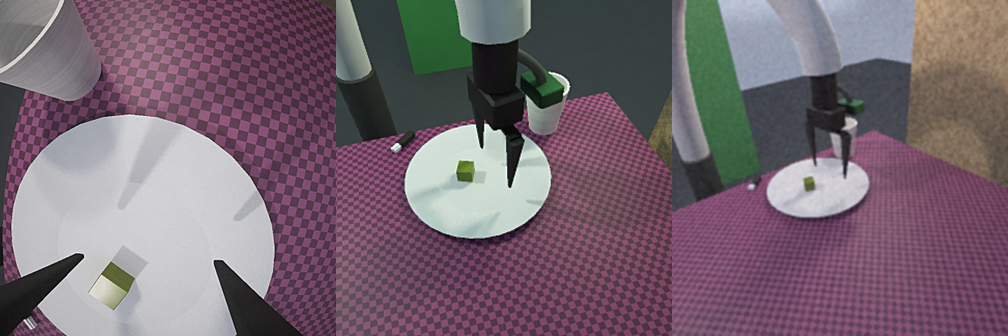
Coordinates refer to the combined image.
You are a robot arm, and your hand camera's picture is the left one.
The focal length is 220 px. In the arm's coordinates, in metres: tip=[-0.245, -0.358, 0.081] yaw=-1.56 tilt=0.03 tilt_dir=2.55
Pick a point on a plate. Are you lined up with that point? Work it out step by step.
Plate: pixel (143, 227)
Where the gripper would land: (153, 242)
Offset right in the image ≈ -0.008 m
Offset up in the image ≈ 0.012 m
Image right, in the arm's axes = (cos(yaw), sin(yaw)) = (cos(-1.56), sin(-1.56)) = (0.011, -1.000)
Image up, in the arm's axes = (-sin(yaw), cos(yaw)) = (1.000, 0.011)
Move = offset right × image right + offset up × image up = -0.008 × (0.011, -1.000) + 0.012 × (1.000, 0.011) = (0.012, 0.008) m
New position = tip + move = (-0.245, -0.358) + (0.012, 0.008) = (-0.233, -0.350) m
Length of the move = √(0.012² + 0.008²) = 0.014 m
Lined up (within 0.02 m)? 0.014 < 0.02, so yes
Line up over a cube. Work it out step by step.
Cube: pixel (111, 286)
Where the gripper would land: (153, 242)
Offset right in the image ≈ -0.030 m
Offset up in the image ≈ -0.031 m
Image right, in the arm's axes = (cos(yaw), sin(yaw)) = (cos(-1.56), sin(-1.56)) = (0.011, -1.000)
Image up, in the arm's axes = (-sin(yaw), cos(yaw)) = (1.000, 0.011)
Move = offset right × image right + offset up × image up = -0.030 × (0.011, -1.000) + (-0.031) × (1.000, 0.011) = (-0.031, 0.030) m
New position = tip + move = (-0.245, -0.358) + (-0.031, 0.030) = (-0.276, -0.328) m
Length of the move = √((-0.031)² + 0.030²) = 0.043 m
Lined up already (within 0.02 m)? 0.043 ≥ 0.02, so no
